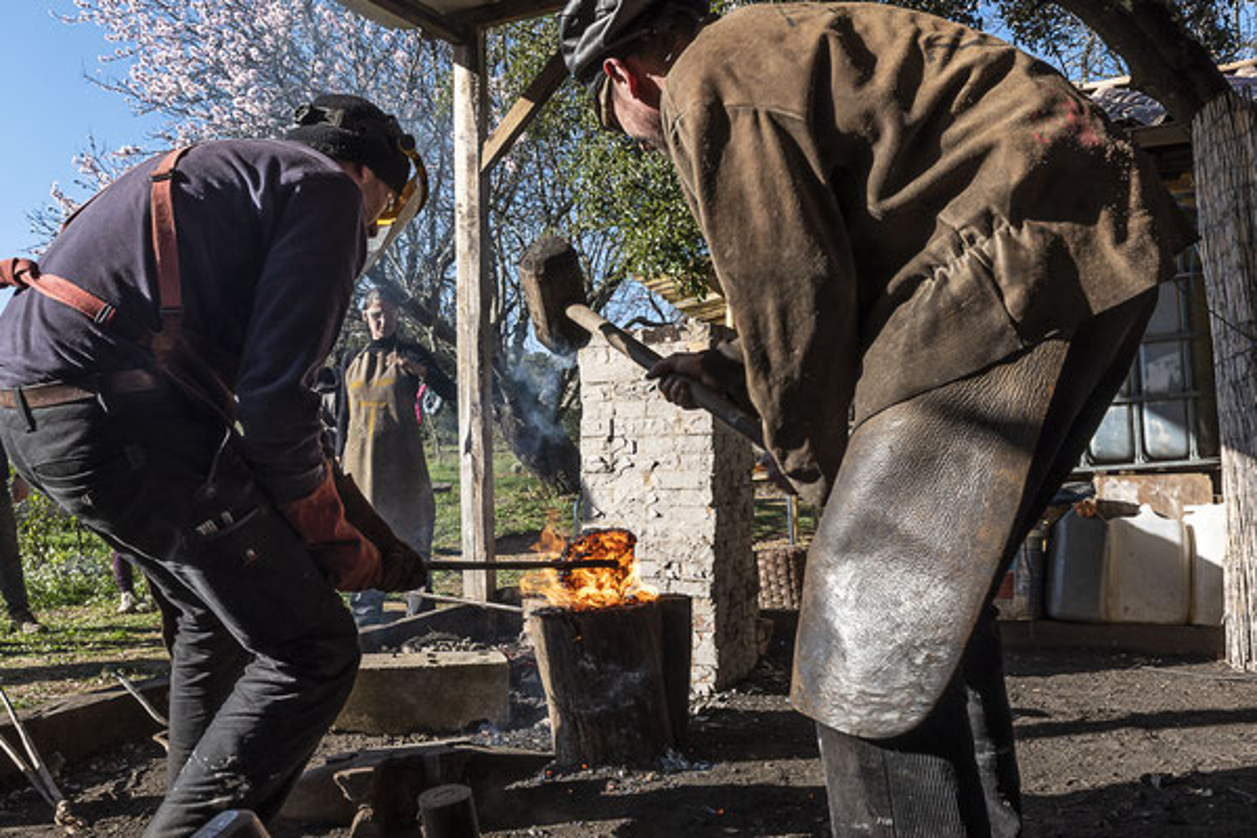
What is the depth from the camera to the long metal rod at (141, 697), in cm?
422.3
